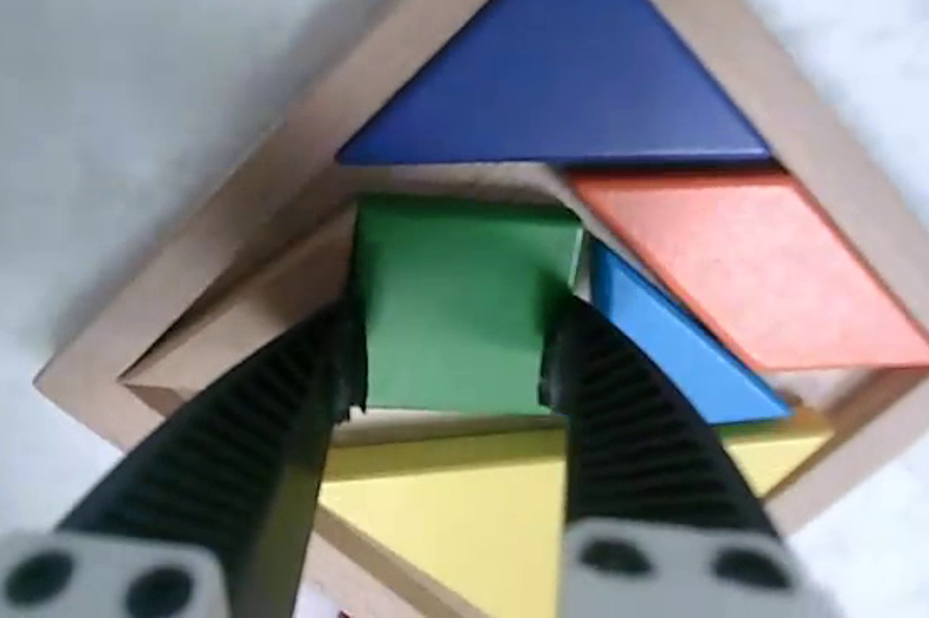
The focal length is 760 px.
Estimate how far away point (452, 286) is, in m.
0.138
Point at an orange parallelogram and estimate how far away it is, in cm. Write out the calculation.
Pixel: (748, 267)
Opposite edges: (702, 320), (815, 210)
Span in pixels = sqrt((815 - 702)**2 + (320 - 210)**2) = 158 px
Physical span ~ 2.9 cm
Distance from the camera = focal length * physical span / span in pixels = 760 * 2.9 / 158 = 13.9 cm
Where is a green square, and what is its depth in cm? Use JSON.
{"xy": [462, 299], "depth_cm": 13.9}
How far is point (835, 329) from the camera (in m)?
0.146
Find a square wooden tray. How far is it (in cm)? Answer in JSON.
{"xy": [363, 98], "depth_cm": 12.2}
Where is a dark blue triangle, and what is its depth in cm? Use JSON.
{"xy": [563, 83], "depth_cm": 12.2}
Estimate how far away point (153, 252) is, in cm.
13.9
